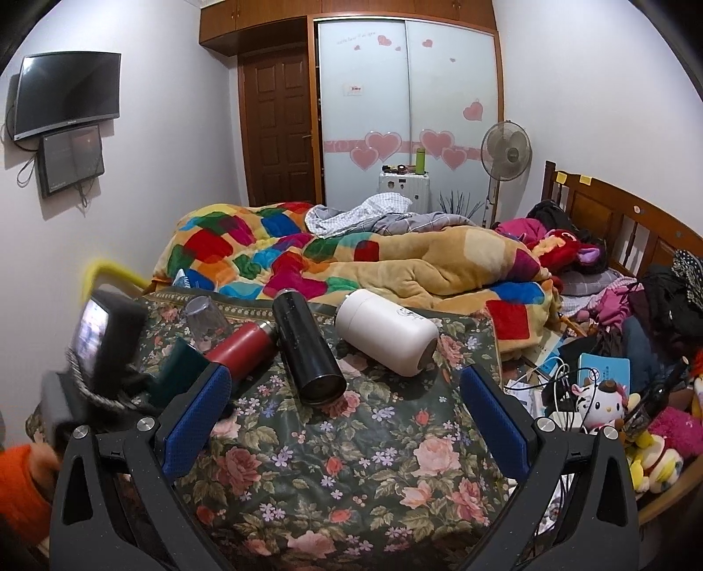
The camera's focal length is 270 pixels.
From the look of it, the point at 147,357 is 0.4 m from the camera.
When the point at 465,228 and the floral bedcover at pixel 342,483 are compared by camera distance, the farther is the point at 465,228.
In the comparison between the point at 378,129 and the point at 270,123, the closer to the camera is the point at 378,129.
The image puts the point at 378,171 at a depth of 2.0 m.
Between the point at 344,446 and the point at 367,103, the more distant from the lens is the point at 367,103.
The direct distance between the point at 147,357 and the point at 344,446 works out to 0.4 m.
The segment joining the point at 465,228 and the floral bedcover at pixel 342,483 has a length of 0.7 m.
